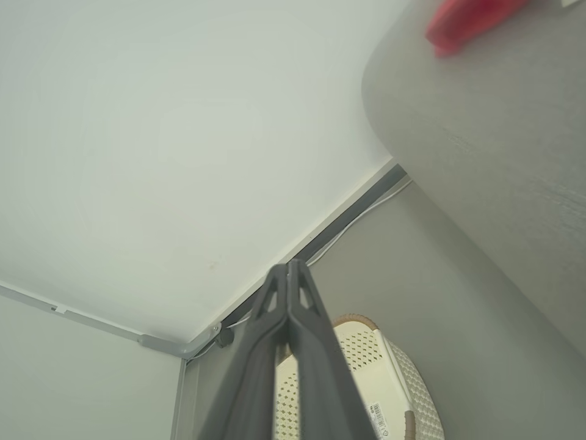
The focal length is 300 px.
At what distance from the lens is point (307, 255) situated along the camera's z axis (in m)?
0.932

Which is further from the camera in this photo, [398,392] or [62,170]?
[62,170]

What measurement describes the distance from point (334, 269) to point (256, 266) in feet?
0.847

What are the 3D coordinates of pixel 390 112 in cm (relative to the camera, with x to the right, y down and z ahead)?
(12.8, -14.1, 40.9)

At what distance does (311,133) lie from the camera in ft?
2.407

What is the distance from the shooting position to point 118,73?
59.1cm

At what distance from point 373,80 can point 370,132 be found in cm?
30.1

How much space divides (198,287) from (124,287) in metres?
0.220

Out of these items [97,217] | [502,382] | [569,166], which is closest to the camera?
[569,166]

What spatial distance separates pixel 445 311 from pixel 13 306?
42.74 inches

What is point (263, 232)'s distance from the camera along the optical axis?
0.872 m

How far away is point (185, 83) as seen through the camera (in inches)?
24.57

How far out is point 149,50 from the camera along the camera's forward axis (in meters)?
0.581

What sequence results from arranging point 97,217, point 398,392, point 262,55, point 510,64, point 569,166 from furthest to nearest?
point 97,217
point 262,55
point 398,392
point 510,64
point 569,166

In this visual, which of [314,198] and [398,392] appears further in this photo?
[314,198]

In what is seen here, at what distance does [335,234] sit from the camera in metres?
0.906

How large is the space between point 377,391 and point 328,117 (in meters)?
0.590

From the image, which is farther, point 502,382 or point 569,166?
point 502,382

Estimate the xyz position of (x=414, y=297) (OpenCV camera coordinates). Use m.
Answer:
(0.246, 0.156, 0.606)

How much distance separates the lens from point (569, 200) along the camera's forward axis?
0.178 m

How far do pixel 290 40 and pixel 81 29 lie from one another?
0.387m

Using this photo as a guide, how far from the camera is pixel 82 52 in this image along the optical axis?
561 mm

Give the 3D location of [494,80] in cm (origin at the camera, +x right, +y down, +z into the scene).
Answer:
(16.1, -11.2, 24.7)
